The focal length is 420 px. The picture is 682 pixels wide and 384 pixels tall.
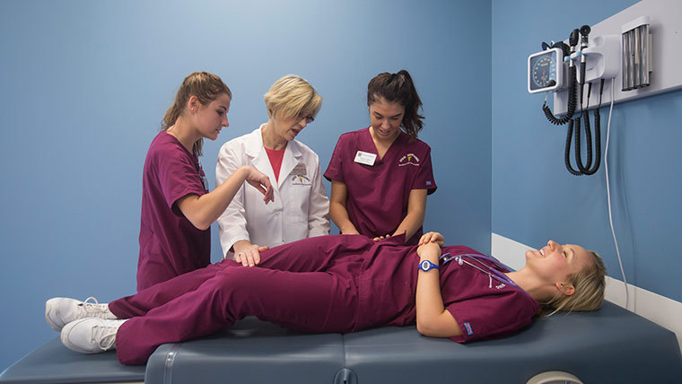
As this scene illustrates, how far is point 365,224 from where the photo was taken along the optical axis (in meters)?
2.03

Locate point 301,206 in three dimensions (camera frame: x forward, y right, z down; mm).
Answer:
(1963, -182, 69)

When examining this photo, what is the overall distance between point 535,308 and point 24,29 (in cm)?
281

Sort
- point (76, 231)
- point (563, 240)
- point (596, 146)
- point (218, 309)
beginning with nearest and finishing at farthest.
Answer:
1. point (218, 309)
2. point (596, 146)
3. point (563, 240)
4. point (76, 231)

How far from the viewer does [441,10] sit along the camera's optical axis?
7.93 ft

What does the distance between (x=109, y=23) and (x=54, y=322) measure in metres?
1.68

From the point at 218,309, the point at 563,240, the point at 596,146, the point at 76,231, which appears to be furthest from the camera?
the point at 76,231

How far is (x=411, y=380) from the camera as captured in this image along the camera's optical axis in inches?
44.1

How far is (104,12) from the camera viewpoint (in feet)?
7.62

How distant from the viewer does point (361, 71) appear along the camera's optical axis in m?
2.42

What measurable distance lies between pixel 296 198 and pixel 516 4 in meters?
1.51

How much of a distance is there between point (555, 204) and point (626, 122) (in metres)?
0.51

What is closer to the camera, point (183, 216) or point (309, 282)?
point (309, 282)

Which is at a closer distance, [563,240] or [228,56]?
[563,240]

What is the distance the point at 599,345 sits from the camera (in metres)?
1.17

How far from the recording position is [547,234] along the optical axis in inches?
75.3

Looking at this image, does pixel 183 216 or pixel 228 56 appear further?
pixel 228 56

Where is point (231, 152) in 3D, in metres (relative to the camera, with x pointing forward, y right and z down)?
(1.88, -0.49, -0.18)

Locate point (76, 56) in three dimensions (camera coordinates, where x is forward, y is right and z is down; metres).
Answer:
(2.32, -1.46, -0.74)

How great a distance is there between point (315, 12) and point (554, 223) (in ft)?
5.47

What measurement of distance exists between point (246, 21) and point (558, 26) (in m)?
1.58

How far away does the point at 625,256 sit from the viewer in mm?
1431

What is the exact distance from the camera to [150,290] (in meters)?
1.44
